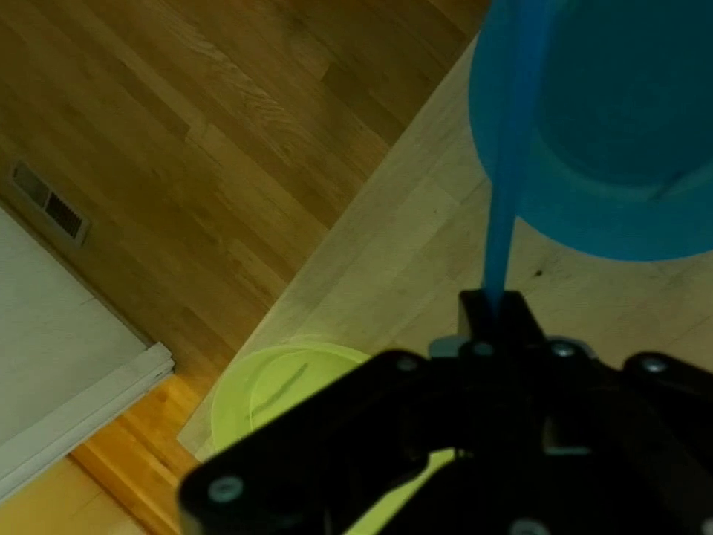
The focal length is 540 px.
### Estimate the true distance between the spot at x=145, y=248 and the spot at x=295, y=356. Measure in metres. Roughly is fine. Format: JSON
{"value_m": 1.48}

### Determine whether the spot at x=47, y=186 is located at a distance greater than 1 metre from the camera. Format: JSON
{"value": true}

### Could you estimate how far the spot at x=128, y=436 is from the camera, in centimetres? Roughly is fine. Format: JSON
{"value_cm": 213}

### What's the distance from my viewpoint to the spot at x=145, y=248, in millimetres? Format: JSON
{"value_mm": 1698}

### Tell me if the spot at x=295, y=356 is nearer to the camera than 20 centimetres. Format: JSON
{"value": false}

